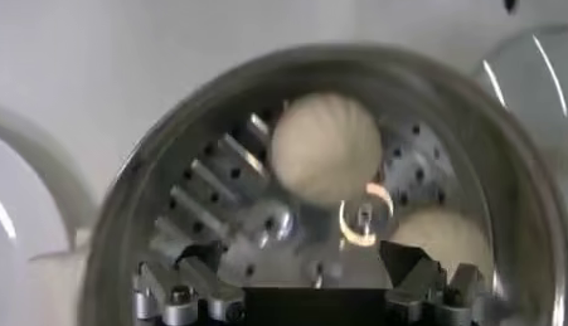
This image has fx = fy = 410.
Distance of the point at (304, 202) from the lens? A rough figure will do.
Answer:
Approximately 30 cm.
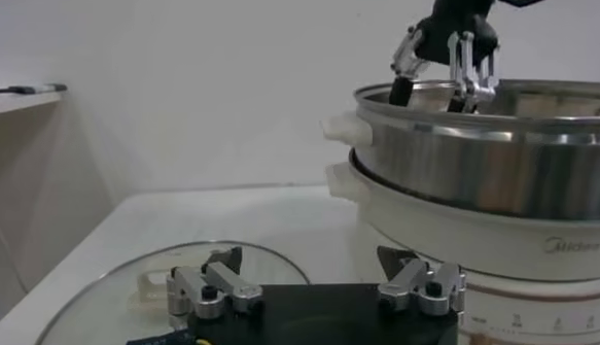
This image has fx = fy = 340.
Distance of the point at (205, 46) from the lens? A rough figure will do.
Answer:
Approximately 61 cm.
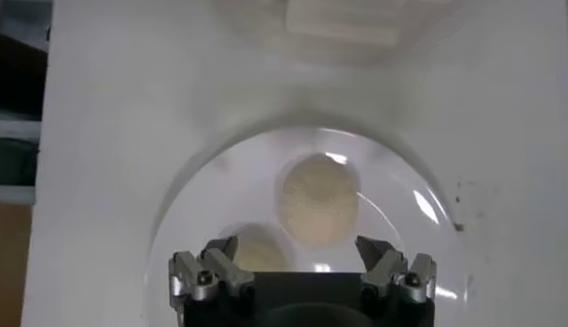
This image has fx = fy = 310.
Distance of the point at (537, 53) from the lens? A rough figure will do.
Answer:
Approximately 37 cm.
